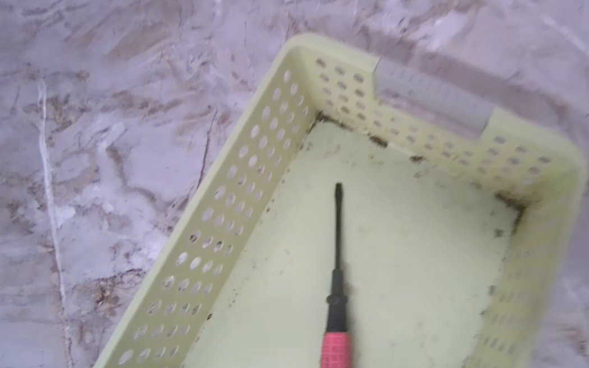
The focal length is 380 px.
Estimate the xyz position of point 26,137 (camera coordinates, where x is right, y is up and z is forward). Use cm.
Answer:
(-23.7, 3.9, 40.3)

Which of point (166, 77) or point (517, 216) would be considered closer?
point (517, 216)

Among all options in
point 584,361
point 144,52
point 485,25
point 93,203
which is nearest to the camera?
point 584,361

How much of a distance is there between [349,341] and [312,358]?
0.110 ft

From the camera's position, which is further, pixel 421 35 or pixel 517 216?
pixel 421 35

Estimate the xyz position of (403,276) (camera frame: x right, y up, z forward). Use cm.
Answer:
(8.5, -6.6, 27.6)

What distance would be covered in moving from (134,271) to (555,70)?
39.0 centimetres

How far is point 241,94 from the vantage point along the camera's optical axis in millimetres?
362

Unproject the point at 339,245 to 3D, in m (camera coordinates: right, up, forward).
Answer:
(0.037, -0.045, 0.292)

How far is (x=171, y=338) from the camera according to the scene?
27.6 centimetres

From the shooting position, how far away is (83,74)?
0.41m

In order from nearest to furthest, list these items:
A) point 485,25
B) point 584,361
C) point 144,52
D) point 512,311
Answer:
point 512,311, point 584,361, point 485,25, point 144,52

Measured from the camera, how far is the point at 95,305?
337 mm

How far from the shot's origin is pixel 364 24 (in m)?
0.35

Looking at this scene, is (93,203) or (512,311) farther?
(93,203)

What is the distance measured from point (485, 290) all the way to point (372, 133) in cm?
14.8

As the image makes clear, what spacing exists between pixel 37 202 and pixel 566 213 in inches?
16.42

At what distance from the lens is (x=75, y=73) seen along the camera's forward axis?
41.3cm

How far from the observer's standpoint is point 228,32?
1.267 ft

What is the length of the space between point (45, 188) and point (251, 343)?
22.9cm

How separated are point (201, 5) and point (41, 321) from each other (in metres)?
0.29

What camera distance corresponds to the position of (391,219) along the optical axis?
29.2 centimetres

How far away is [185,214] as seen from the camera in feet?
0.80
